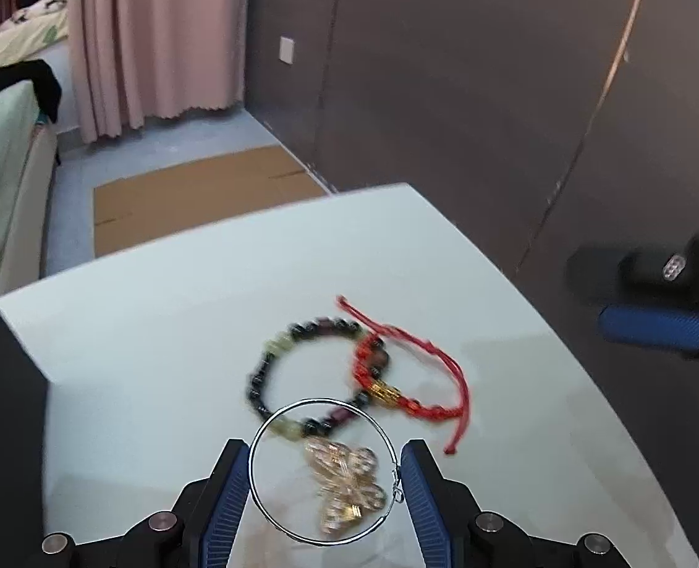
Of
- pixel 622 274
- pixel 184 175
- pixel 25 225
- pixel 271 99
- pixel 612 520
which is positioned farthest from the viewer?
pixel 271 99

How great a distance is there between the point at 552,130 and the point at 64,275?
62.2 cm

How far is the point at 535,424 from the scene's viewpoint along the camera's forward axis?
17.2cm

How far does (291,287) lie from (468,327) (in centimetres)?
10.4

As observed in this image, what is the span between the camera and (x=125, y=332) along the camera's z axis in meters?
0.174

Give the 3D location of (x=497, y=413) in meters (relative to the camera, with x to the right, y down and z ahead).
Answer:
(0.076, 0.063, 0.174)

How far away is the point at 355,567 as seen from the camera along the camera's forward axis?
115mm

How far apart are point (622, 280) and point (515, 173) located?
1.833 feet

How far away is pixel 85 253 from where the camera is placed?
0.822m

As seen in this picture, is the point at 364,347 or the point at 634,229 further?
the point at 634,229

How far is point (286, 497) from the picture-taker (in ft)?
0.434

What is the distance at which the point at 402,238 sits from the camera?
259mm

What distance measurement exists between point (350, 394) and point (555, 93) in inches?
21.89

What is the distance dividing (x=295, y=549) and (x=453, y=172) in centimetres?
70.5

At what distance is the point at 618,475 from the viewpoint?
153 mm

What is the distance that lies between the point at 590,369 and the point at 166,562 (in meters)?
0.649

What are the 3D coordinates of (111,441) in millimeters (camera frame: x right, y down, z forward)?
(-105, 66, 133)

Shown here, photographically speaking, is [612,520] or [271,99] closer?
[612,520]

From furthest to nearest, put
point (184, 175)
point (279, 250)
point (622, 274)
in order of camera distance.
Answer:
1. point (184, 175)
2. point (279, 250)
3. point (622, 274)

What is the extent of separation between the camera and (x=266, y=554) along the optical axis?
0.114m

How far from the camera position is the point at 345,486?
0.138m

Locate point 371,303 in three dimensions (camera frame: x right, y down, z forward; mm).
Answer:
(12, 11, 212)

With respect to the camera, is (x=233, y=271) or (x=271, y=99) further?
(x=271, y=99)
